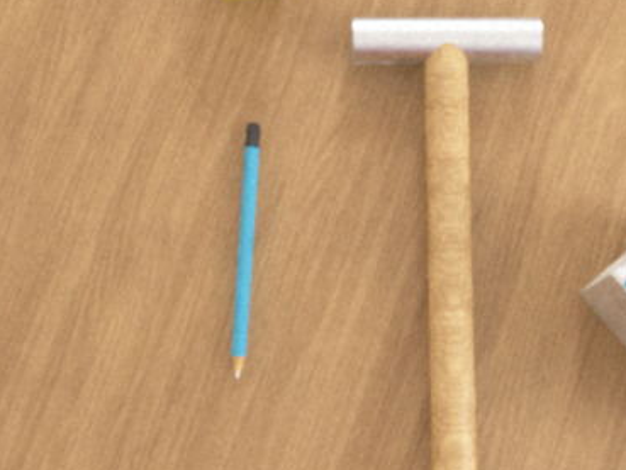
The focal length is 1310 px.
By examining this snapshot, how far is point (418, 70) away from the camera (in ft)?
2.587

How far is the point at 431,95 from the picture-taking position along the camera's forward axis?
76.5cm

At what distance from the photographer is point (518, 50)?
767 millimetres

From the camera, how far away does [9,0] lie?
793 millimetres

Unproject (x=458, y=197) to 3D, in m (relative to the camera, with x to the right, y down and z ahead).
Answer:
(0.083, -0.021, 0.750)

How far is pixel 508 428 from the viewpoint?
753 mm

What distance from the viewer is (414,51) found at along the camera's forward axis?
0.767 m

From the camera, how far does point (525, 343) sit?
761mm

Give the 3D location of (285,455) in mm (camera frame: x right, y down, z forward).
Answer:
(-15, 126, 749)

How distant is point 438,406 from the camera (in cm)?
73.3

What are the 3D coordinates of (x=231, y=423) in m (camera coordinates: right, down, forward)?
(-0.047, 0.108, 0.751)

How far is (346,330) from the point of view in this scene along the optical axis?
29.97 inches
